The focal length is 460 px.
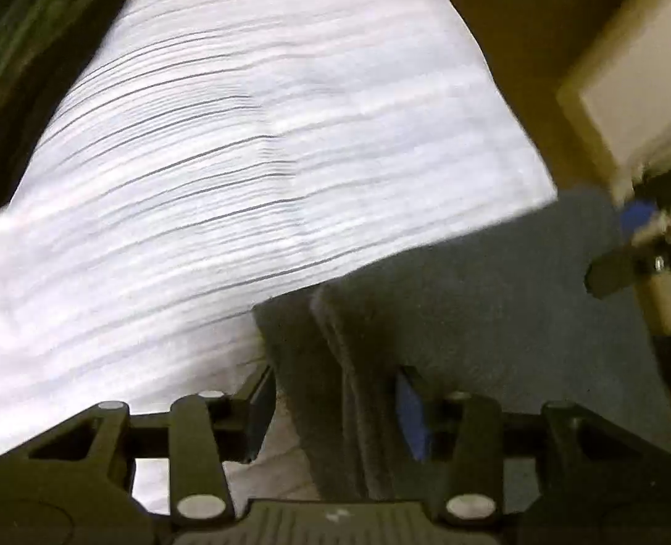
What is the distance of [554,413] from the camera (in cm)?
8.7

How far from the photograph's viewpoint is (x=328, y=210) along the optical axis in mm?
269

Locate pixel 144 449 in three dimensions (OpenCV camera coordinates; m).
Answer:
(-0.042, 0.039, 0.090)

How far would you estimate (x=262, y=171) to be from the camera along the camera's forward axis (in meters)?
0.271

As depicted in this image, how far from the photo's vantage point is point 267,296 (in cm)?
24.8

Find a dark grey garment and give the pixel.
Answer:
(468, 295)

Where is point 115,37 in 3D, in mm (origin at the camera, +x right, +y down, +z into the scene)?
(-167, -178, 289)

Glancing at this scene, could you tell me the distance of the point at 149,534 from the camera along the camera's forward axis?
53 millimetres

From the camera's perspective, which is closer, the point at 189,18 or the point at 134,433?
the point at 134,433

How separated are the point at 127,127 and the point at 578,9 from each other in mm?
1805

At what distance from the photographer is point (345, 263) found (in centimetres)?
26.1

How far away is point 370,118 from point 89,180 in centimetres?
18.6

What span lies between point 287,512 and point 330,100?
10.96 inches

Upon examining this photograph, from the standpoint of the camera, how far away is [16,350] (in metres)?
0.215

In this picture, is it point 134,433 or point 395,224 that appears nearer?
point 134,433

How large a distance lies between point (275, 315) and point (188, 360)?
5.6cm

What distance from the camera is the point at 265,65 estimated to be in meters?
0.298
